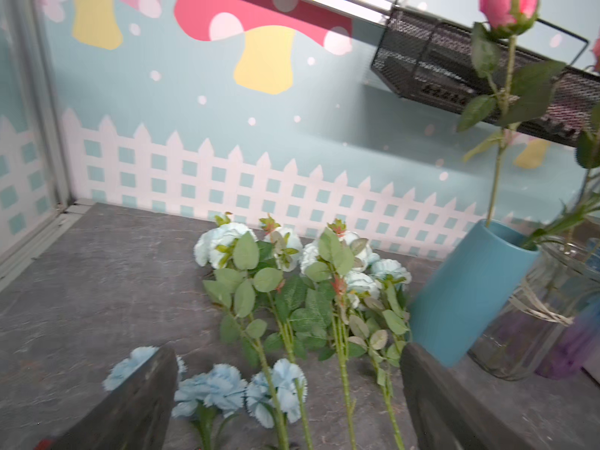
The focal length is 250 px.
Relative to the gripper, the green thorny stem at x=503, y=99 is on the right.
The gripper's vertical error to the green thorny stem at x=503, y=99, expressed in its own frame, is 7.1 centimetres up.
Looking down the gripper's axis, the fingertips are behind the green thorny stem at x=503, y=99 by 26.3 centimetres.
